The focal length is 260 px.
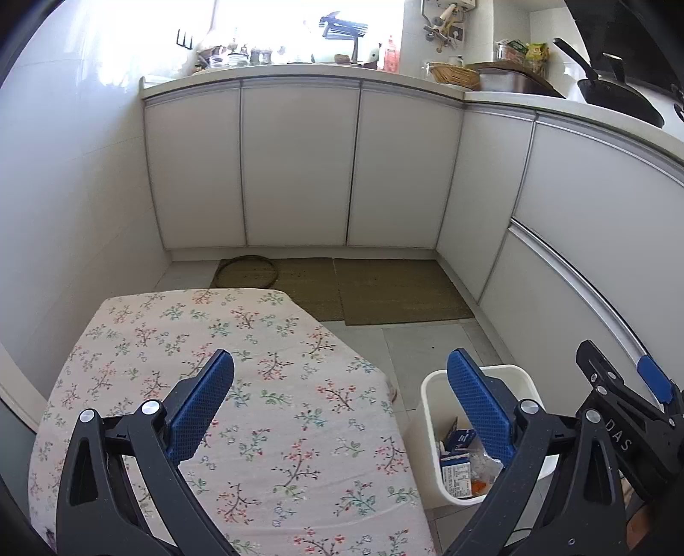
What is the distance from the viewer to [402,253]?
1146 mm

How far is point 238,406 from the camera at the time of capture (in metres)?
0.312

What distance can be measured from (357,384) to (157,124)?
1.045 m

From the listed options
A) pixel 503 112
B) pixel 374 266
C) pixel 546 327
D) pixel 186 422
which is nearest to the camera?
pixel 186 422

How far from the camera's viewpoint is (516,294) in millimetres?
621

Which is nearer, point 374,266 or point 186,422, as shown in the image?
point 186,422

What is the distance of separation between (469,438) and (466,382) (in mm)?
510

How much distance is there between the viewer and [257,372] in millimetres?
364

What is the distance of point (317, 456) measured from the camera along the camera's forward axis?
0.884 feet

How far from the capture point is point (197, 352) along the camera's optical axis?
0.369 m

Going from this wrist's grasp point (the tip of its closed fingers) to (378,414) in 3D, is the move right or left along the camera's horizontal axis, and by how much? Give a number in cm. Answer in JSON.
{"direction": "right", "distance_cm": 5.1}

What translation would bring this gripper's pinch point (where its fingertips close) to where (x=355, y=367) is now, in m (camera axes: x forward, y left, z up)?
(0.266, -0.021, -0.102)

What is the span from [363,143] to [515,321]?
2.466 ft

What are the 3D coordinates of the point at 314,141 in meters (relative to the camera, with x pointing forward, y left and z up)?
(0.811, 0.094, 0.470)

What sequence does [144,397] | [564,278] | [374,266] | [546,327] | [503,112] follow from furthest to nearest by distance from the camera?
[374,266]
[503,112]
[546,327]
[564,278]
[144,397]

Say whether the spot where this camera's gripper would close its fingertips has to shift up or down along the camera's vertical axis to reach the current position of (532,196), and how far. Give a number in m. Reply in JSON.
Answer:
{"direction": "up", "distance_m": 0.253}

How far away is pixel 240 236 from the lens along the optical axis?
38.94 inches

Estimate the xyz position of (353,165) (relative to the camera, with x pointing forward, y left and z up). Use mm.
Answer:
(879, -41, 407)

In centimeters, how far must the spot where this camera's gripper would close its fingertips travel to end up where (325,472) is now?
23.0

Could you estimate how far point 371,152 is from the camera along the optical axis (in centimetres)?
85.4

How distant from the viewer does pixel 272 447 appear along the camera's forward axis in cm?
27.3

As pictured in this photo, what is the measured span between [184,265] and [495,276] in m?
1.214

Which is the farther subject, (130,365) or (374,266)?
(374,266)

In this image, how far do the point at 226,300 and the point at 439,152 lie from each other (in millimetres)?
882

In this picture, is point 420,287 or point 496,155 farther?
point 420,287

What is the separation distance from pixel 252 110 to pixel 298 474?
954 millimetres

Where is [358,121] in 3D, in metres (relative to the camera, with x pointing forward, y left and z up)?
(0.784, -0.056, 0.538)
